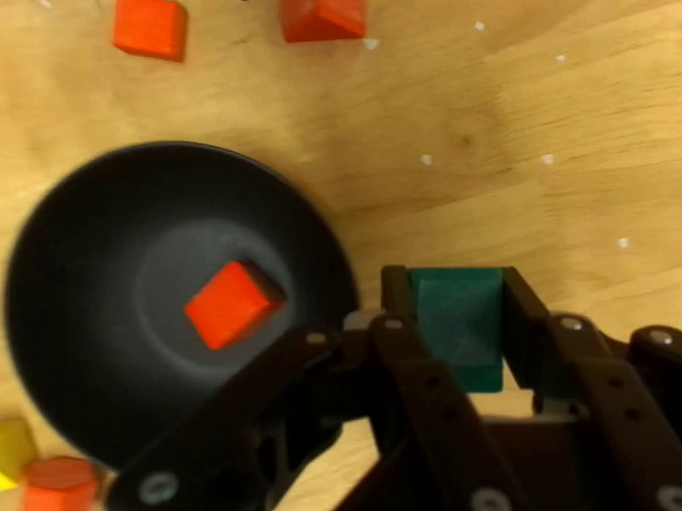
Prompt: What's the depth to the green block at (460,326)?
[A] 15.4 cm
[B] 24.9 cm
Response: A

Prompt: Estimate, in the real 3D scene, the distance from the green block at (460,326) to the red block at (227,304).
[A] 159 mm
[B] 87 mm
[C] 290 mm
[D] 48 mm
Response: A

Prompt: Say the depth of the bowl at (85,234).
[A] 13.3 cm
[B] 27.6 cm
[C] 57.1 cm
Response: B

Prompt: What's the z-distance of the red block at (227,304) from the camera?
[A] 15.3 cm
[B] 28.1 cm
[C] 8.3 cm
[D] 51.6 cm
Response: B

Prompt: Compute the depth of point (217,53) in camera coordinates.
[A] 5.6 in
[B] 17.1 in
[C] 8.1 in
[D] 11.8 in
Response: D

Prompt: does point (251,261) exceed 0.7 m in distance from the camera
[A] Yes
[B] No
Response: B

